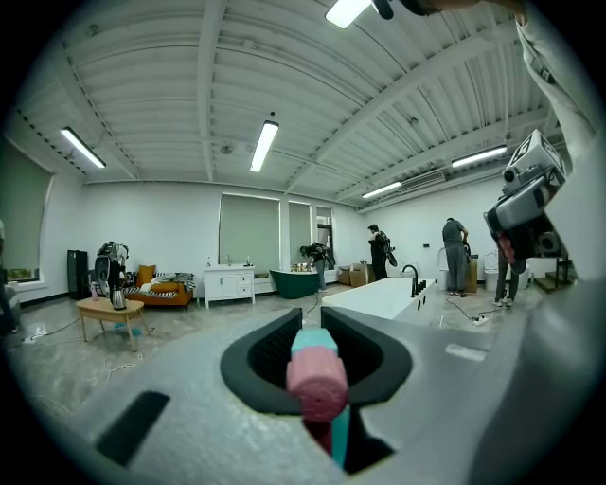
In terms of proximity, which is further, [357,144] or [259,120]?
[357,144]

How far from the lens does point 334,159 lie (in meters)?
2.740

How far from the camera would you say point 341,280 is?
4.420 meters

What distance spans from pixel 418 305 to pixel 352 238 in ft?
13.588

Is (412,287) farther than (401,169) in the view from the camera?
No

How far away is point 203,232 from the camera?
9.695ft

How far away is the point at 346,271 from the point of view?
424.2 cm

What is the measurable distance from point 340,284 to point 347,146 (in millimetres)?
3731

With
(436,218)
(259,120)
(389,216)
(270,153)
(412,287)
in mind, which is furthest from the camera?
(389,216)

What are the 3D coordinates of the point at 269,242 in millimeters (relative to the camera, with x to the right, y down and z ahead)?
(-953, 7, 3771)

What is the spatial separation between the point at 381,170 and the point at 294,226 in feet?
9.130

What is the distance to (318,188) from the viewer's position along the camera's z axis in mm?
4100

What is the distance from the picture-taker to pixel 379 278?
11.170ft

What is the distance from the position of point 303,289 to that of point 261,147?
9.662ft

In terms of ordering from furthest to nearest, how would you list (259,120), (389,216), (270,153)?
1. (389,216)
2. (270,153)
3. (259,120)

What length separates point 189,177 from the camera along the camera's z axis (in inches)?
102.69

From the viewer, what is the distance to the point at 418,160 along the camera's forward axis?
2.252 meters

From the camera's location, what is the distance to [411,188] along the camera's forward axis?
321.2 cm

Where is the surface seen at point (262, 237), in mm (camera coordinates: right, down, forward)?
(-1116, -119, 3701)

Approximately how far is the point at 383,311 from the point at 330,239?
12.956ft

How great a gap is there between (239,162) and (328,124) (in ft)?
6.288

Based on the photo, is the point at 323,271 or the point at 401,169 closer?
the point at 401,169

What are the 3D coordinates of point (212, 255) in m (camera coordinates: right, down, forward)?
(-2.181, 0.320, 3.034)
